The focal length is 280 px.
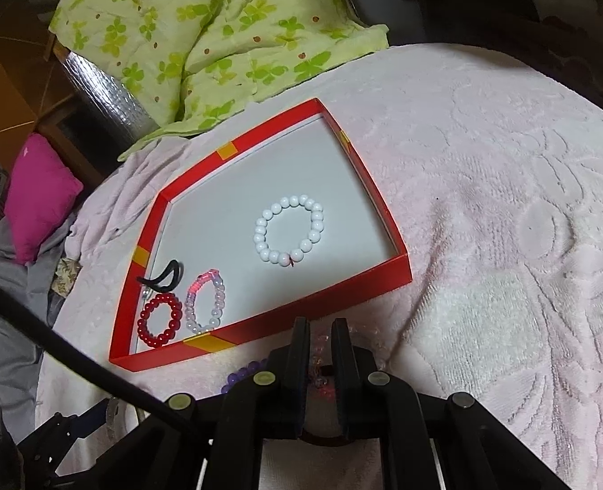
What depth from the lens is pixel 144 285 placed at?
10.47 inches

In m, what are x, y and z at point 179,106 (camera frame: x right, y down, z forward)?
(-0.409, -0.458, 0.764)

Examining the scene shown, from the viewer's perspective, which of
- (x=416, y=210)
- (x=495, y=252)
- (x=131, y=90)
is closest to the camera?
(x=495, y=252)

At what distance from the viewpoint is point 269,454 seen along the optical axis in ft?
0.408

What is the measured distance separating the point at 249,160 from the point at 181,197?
0.124 m

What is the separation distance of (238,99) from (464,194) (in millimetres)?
594

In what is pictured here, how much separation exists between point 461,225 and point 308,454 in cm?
17.1

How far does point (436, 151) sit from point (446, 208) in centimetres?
6.9

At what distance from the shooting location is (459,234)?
15.8 centimetres

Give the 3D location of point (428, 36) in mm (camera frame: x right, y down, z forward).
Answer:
(439, -758, 696)

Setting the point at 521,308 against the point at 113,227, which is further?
the point at 113,227

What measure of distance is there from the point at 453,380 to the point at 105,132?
1.266 m

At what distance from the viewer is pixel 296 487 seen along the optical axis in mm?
106

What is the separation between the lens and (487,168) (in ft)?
0.576

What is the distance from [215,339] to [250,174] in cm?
20.1

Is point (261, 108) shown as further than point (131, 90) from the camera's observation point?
No

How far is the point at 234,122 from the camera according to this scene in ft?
1.691

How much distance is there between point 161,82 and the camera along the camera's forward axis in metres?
0.668

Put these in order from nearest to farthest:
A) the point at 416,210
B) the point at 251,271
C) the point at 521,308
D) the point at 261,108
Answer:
the point at 521,308 → the point at 416,210 → the point at 251,271 → the point at 261,108

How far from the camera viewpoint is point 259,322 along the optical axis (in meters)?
0.157

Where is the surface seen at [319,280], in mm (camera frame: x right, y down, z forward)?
(12, 24, 181)

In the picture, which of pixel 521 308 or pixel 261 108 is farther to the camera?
pixel 261 108

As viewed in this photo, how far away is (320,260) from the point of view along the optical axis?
7.49 inches
